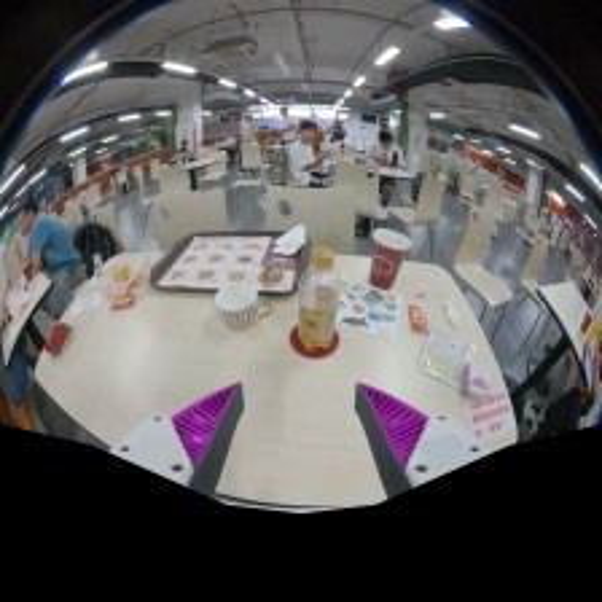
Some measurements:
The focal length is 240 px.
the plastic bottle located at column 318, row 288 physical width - 0.054m
